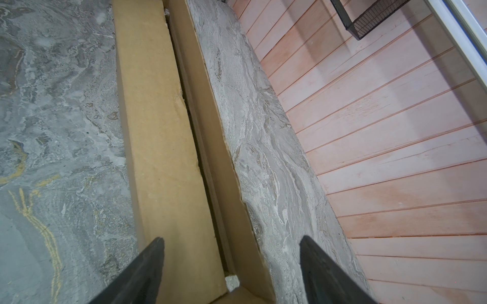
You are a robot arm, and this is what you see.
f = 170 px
Q1. At what distance from the camera does the cardboard at (171, 209) appear?
A1. It's roughly 4.8 in from the lens.

Q2. Which way to the cardboard at (171, 209) from the tool tip, left or right?
A2. I'm going with left.

